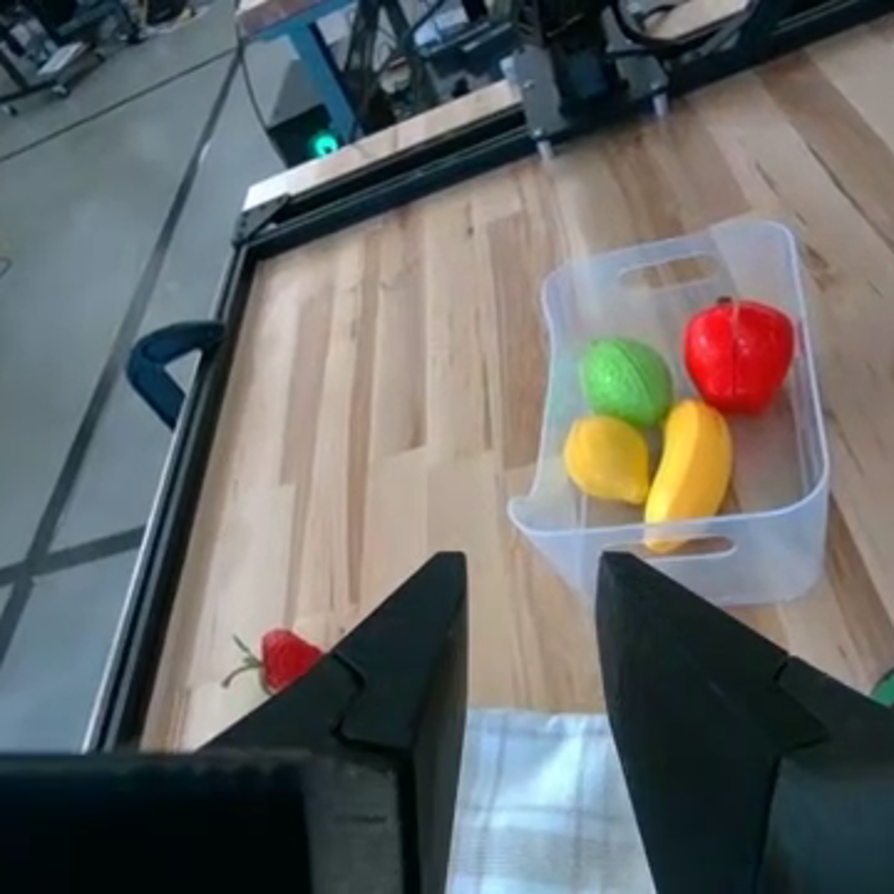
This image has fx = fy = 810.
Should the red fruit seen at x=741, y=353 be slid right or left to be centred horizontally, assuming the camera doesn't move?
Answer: left
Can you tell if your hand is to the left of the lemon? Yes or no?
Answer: yes
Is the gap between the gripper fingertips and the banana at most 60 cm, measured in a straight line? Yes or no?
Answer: yes
